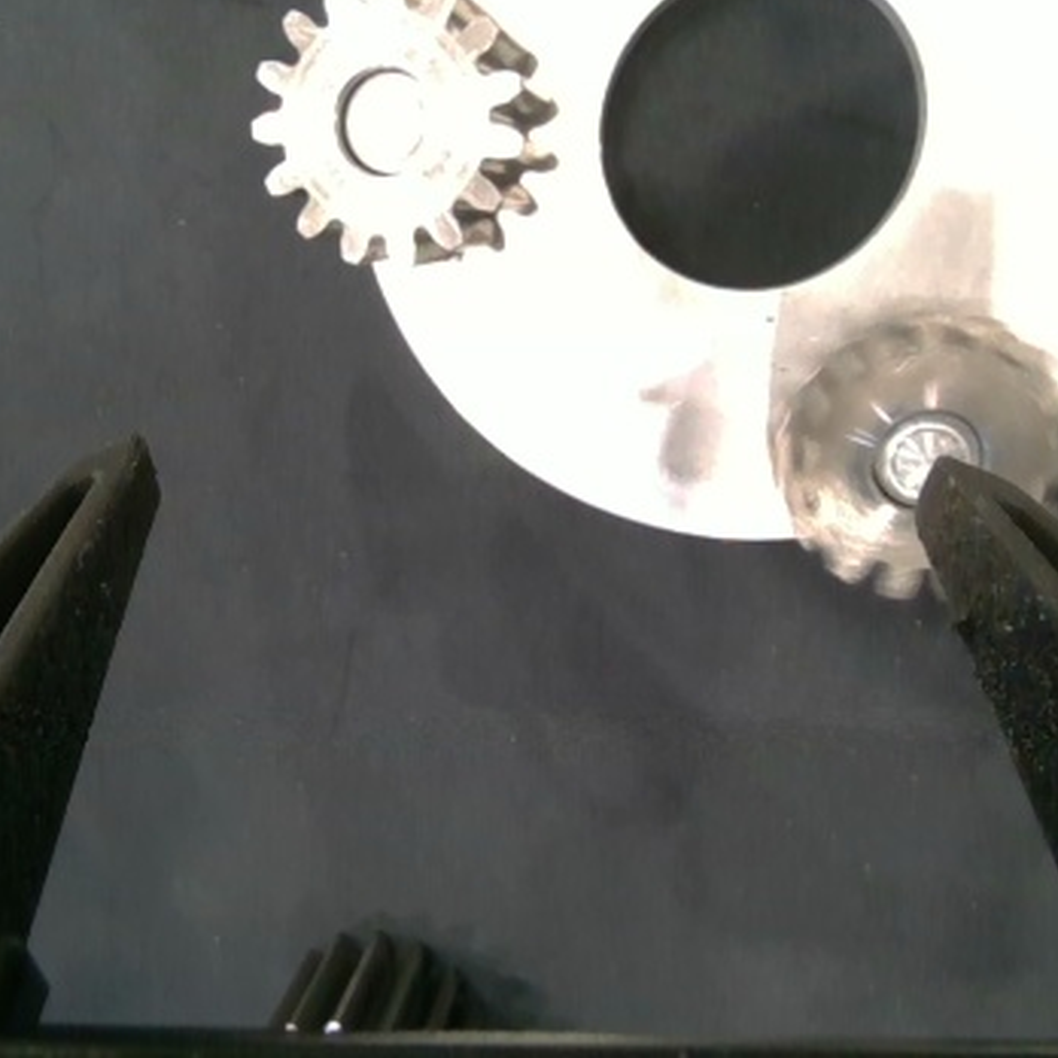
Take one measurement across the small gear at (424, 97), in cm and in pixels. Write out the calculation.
Physical size: about 4.0 cm
Opposite edges: (302, 229), (494, 24)
Size in pixels = sqrt((494 - 302)^2 + (229 - 24)^2) = 281 px
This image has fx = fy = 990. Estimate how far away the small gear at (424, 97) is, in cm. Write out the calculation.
Distance = focal length * physical size / size in pixels = 990 * 4.0 / 281 = 14.1 cm
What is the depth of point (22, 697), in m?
0.086
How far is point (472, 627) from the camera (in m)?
0.206
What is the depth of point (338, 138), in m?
0.143
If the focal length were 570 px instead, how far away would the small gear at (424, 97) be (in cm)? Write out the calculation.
Distance = focal length * physical size / size in pixels = 570 * 4.0 / 281 = 8.1 cm
